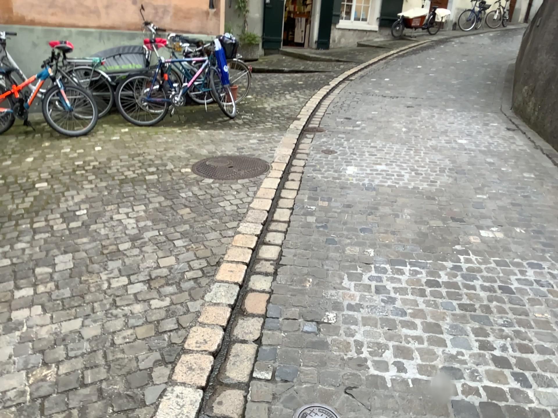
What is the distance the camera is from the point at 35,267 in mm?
2746

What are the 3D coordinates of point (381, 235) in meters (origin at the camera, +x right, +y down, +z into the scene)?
(0.76, 0.18, 3.27)

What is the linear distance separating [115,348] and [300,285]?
41.5 inches

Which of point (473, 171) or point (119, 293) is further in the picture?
point (473, 171)

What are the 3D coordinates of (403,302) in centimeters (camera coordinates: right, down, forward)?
(70, 51, 252)

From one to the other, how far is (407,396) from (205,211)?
2055 millimetres

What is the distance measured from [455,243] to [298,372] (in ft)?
5.56

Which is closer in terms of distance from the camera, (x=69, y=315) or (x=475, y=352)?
(x=475, y=352)

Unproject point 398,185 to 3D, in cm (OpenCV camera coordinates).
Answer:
(114, -22, 421)

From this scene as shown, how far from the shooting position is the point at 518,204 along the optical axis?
3836 millimetres

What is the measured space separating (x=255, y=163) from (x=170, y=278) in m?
2.14

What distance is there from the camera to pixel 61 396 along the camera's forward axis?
1803mm

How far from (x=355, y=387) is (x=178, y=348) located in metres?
0.79

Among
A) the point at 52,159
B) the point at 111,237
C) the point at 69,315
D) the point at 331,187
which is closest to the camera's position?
the point at 69,315

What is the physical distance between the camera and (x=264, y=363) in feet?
6.72

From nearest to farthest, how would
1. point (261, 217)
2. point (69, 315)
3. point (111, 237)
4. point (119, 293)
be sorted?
1. point (69, 315)
2. point (119, 293)
3. point (111, 237)
4. point (261, 217)

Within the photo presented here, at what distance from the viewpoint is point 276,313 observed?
2393mm

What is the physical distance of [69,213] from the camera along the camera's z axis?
11.5 feet

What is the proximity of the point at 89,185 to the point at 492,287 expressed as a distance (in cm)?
330

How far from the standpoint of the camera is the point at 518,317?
7.90 feet

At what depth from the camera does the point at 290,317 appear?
2361 mm

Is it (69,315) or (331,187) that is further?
(331,187)

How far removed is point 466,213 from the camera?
12.0 ft
